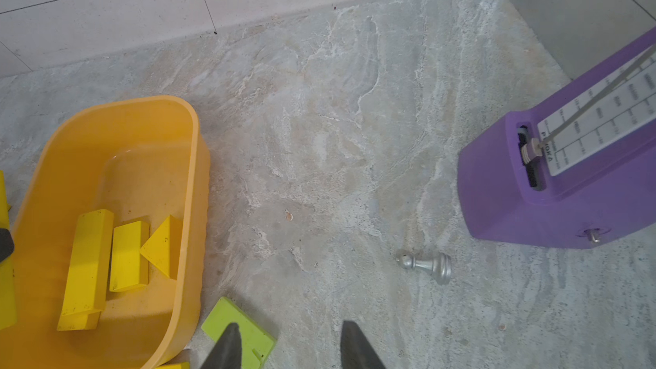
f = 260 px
[request] In this wrist-camera shot, is the lime-green block @ (259, 342) to the right or the left of the orange tub @ (125, 160)?
[reply] right
[request] Does sliding the orange tub @ (125, 160) across to the lime-green block @ (259, 342) bring it closer to the camera or take it farther from the camera?
[reply] closer
[request] Considering only the image's vertical axis, to reach the lime-green block @ (259, 342), which way does the orange tub @ (125, 160) need to move?
[reply] down
